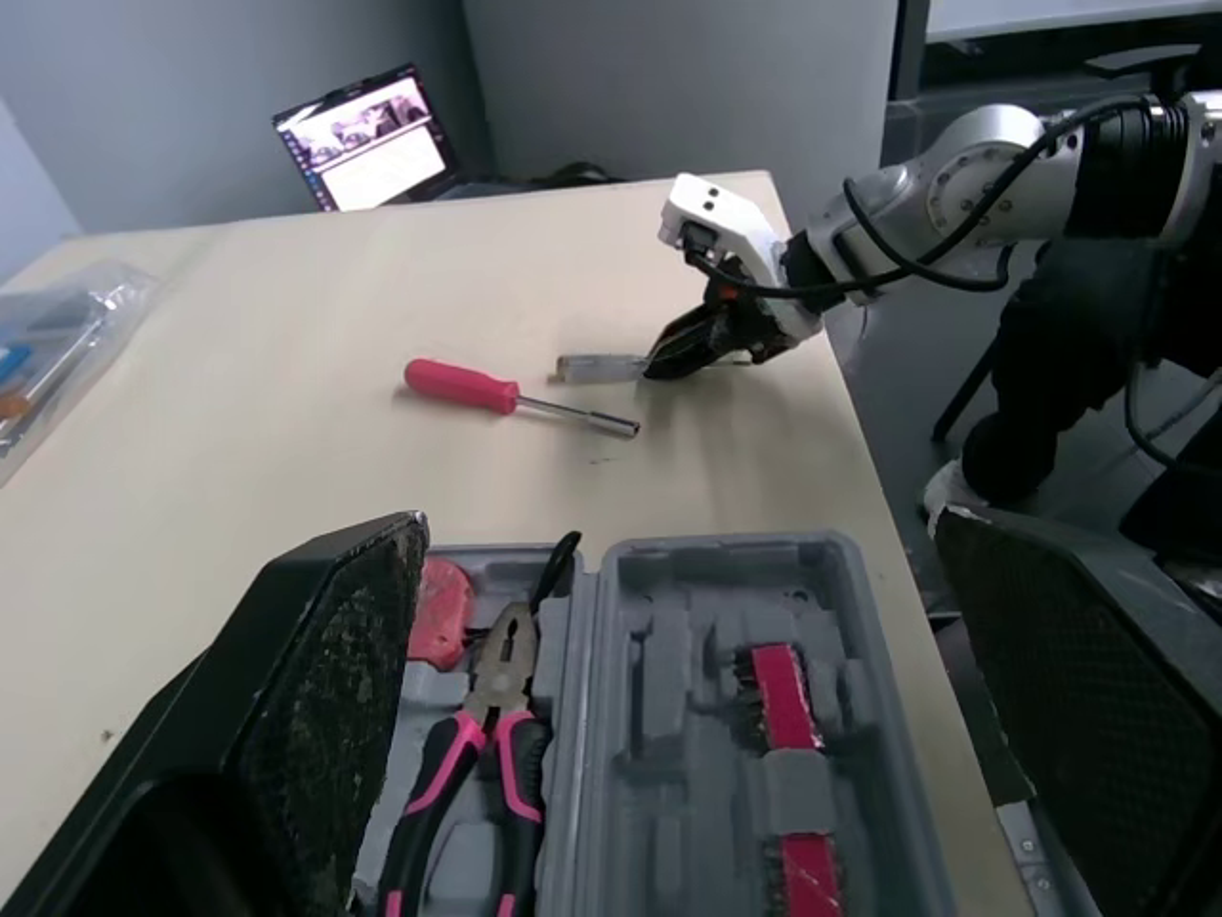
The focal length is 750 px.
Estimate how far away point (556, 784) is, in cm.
26.4
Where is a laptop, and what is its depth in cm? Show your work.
Location: (375, 136)
Endpoints: (306, 183), (442, 127)
Span in pixels = sqrt((442 - 306)^2 + (183 - 127)^2) = 147 px
Real span ≈ 21.5 cm
Depth = focal length * real span / span in pixels = 750 * 21.5 / 147 = 109.7 cm
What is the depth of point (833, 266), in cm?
40.5
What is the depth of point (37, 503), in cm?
47.5
